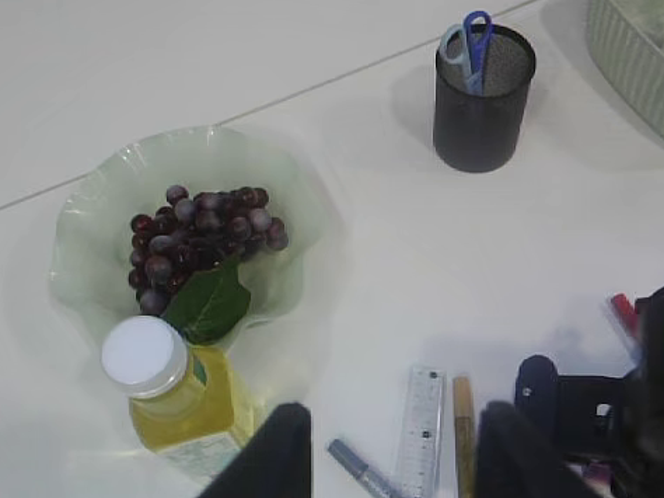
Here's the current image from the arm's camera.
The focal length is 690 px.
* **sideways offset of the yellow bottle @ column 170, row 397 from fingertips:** Left by 11.8 cm
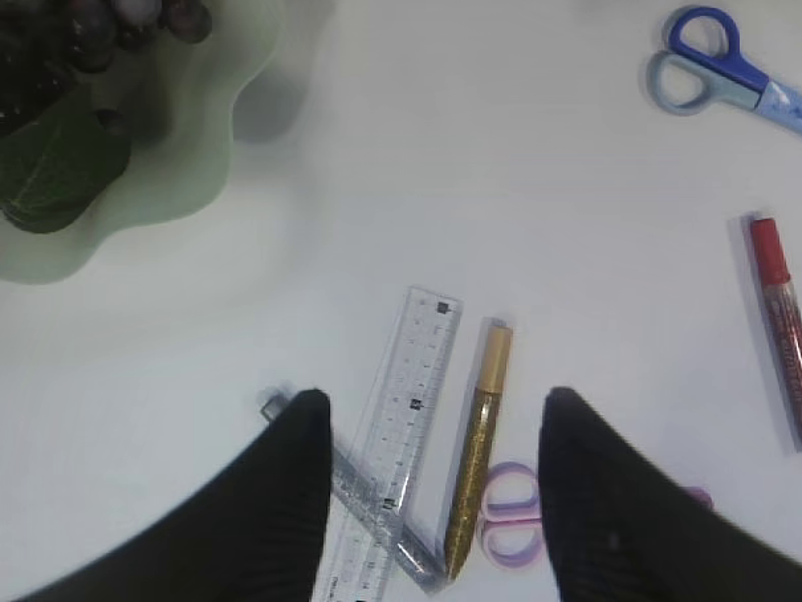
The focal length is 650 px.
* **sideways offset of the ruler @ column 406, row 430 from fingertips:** Left by 1.3 cm
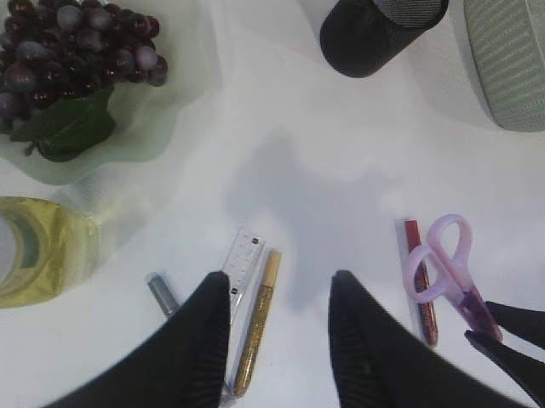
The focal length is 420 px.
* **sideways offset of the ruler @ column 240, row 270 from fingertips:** Left by 3.4 cm
